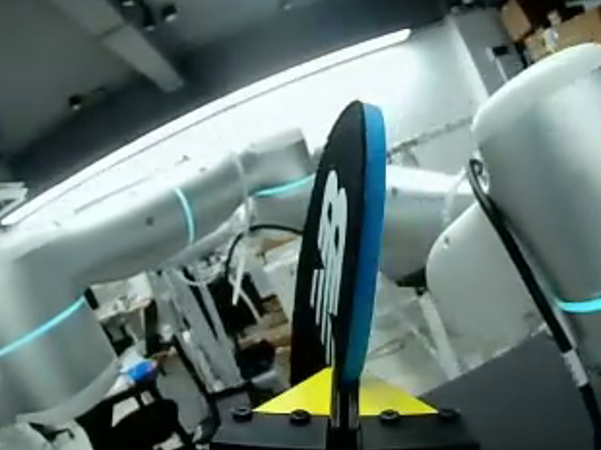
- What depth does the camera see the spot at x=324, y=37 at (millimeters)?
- Roughly 4742 millimeters from the viewpoint.
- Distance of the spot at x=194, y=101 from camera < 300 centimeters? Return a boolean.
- false
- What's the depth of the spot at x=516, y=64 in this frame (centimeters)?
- About 459 centimeters from the camera.
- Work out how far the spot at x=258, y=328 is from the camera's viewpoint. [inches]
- I'd say 169 inches.
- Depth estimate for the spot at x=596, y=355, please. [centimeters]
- About 17 centimeters from the camera.
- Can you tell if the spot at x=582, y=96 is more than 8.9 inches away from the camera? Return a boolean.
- false
